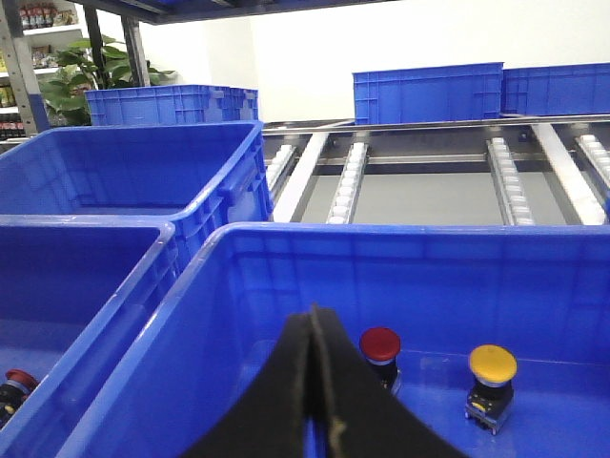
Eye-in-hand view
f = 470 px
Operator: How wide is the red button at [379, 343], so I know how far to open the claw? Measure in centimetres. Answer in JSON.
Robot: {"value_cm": 3.7}
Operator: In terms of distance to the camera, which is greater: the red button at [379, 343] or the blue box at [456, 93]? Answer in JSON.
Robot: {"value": "blue box"}
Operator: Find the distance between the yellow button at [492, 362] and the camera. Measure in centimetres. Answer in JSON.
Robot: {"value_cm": 41.0}
